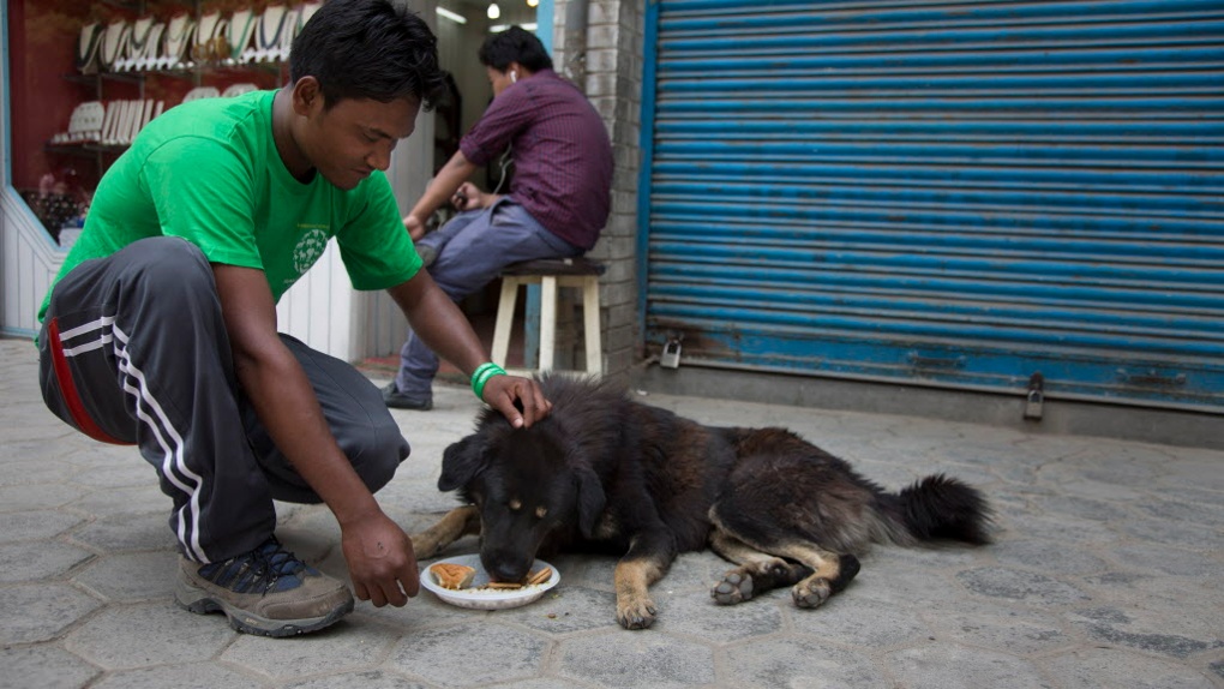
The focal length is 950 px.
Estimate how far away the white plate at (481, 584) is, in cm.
261.9
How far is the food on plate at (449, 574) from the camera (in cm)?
274.0
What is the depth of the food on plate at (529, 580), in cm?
275.0
